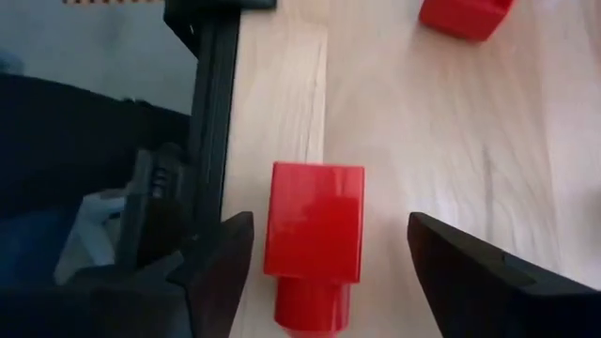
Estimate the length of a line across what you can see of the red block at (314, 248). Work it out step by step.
Physical size ≈ 3.0 cm
Opposite edges: (265, 246), (360, 251)
Size in pixels = √((360 - 265)² + (251 - 246)²) = 95 px
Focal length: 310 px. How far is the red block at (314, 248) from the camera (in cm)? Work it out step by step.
Depth = focal length × physical size / size in pixels = 310 × 3.0 / 95 = 9.8 cm
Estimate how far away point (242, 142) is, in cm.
14.1
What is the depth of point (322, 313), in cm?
9.4
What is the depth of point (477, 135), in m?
0.128
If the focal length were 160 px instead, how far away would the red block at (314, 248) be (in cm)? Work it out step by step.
Depth = focal length × physical size / size in pixels = 160 × 3.0 / 95 = 5.1 cm
